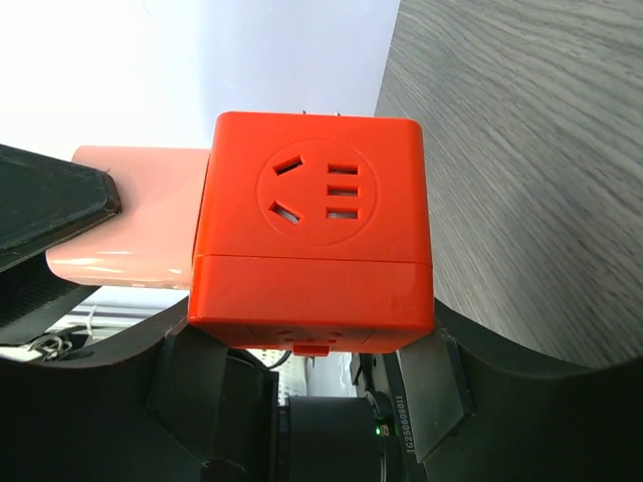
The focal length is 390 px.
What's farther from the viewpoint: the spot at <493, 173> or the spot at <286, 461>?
The spot at <286, 461>
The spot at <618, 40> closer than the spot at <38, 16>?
Yes
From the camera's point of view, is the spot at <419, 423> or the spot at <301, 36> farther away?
The spot at <301, 36>
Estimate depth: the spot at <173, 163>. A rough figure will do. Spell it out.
One hundred eleven millimetres
